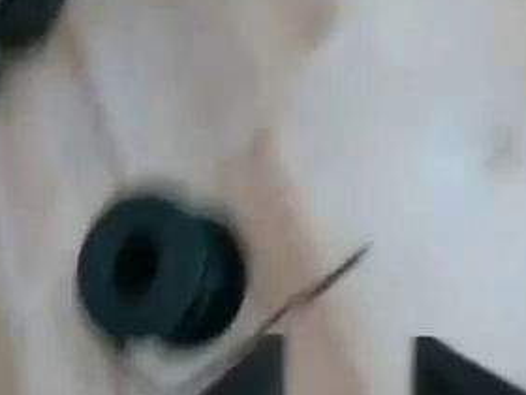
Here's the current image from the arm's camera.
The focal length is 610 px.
Prompt: i need the depth for the reel near [160, 269]
Response: Approx. 0.240 m

Prompt: How much jaw opening does the reel near [160, 269] require?
Response: Approx. 0.071 m

